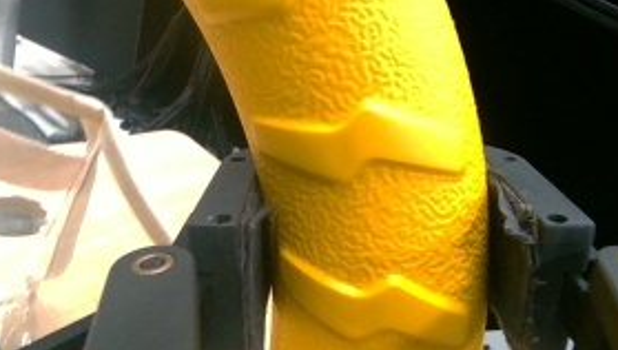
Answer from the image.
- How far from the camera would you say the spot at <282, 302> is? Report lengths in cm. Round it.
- 9 centimetres
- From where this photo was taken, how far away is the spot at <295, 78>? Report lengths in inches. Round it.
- 3 inches
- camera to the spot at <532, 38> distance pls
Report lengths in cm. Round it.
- 103 centimetres
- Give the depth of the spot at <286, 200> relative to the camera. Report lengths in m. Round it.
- 0.09 metres
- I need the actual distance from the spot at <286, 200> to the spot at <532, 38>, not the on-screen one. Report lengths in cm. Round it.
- 111 centimetres
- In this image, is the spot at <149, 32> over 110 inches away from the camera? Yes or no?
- no
